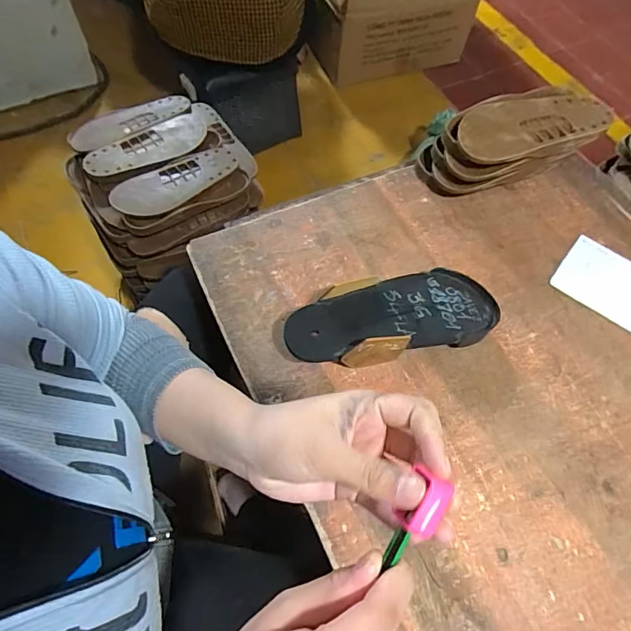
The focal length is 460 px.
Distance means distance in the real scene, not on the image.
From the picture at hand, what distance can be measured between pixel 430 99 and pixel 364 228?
1205mm

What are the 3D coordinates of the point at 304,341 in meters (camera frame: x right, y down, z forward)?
(-0.012, 0.028, 0.490)

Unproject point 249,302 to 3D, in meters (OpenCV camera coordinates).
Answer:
(-0.079, -0.016, 0.550)

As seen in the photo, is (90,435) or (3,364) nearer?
(3,364)

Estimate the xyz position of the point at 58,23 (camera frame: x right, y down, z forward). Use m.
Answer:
(-0.740, -0.840, 1.310)

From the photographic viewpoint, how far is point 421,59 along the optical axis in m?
1.641

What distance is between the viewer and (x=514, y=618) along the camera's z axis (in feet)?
1.348

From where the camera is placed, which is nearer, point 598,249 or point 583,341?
point 583,341

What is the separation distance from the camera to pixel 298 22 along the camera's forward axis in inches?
46.13

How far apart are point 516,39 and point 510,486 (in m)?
1.959

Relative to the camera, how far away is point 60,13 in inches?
50.80

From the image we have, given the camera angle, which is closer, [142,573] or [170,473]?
[142,573]

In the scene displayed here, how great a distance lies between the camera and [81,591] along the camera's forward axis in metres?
0.235

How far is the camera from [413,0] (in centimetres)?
142.5

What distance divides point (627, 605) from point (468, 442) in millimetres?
192

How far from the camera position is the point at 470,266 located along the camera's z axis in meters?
0.586

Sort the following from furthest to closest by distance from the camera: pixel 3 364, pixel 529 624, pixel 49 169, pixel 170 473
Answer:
pixel 49 169 → pixel 170 473 → pixel 529 624 → pixel 3 364

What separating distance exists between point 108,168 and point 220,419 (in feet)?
2.275

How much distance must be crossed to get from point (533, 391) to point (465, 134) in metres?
0.333

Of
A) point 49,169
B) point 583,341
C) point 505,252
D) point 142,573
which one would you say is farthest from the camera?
point 49,169

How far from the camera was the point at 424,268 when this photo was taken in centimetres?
58.1

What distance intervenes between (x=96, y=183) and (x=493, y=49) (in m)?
1.616

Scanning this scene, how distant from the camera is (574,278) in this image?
57.4 cm
